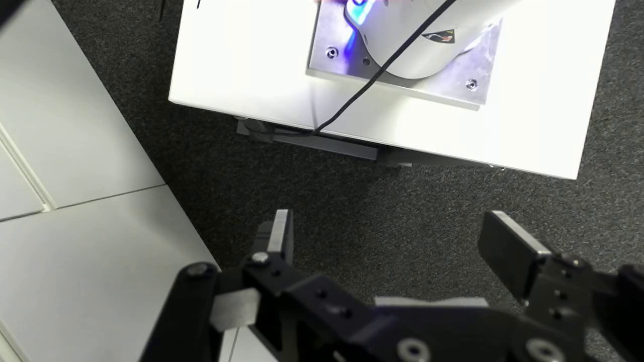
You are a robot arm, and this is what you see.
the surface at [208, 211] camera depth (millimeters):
1445
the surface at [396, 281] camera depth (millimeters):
1580
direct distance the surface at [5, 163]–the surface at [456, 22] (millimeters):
656
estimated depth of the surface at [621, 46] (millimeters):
1634
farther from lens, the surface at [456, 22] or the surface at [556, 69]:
surface at [556, 69]
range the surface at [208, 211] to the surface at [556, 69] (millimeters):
1232
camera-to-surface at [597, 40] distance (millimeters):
555
